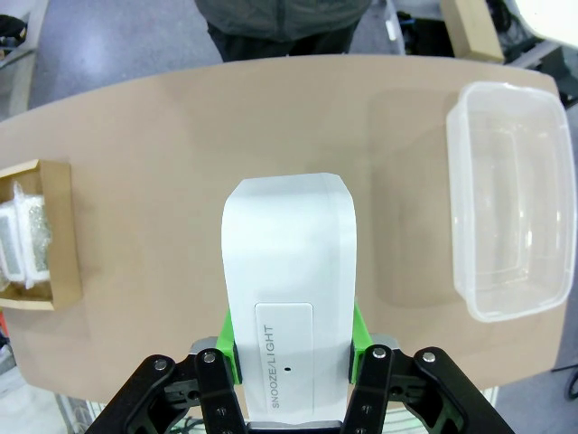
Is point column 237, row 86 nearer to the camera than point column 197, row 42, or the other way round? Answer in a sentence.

Looking at point column 197, row 42 and point column 237, row 86, what sits nearer the lens is point column 237, row 86.

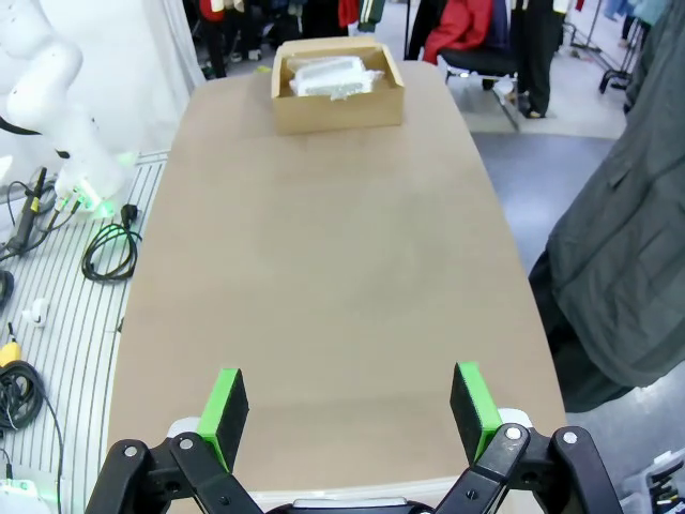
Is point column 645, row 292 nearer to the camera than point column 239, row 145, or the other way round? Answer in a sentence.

Looking at point column 239, row 145 and point column 645, row 292, what sits nearer the lens is point column 645, row 292.

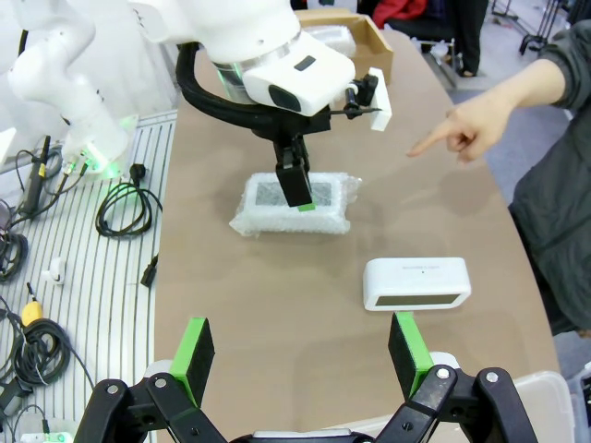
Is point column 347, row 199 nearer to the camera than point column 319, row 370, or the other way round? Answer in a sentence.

Looking at point column 319, row 370 and point column 347, row 199, what sits nearer the lens is point column 319, row 370.

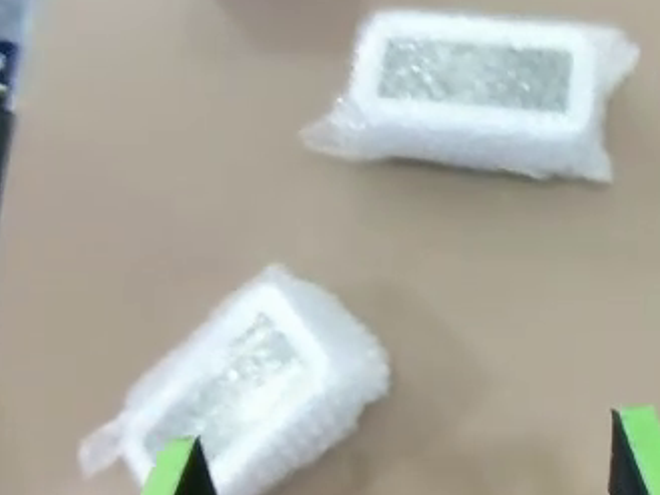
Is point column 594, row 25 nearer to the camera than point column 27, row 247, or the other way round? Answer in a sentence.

Looking at point column 27, row 247 and point column 594, row 25, what sits nearer the lens is point column 594, row 25.

